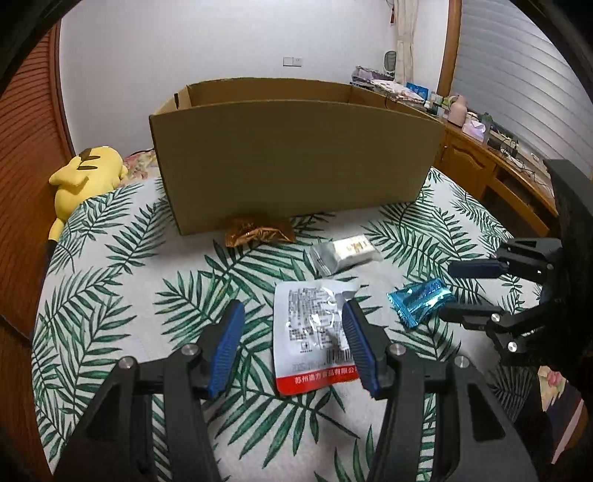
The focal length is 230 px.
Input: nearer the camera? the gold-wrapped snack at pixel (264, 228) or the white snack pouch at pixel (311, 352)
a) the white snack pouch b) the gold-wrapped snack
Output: a) the white snack pouch
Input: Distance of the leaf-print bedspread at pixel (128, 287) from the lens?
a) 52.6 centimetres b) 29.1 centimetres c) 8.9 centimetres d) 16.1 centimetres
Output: d) 16.1 centimetres
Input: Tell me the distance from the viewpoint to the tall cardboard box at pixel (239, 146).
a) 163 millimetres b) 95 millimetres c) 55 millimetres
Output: a) 163 millimetres
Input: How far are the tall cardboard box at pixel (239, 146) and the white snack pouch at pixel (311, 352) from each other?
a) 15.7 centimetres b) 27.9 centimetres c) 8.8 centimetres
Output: a) 15.7 centimetres
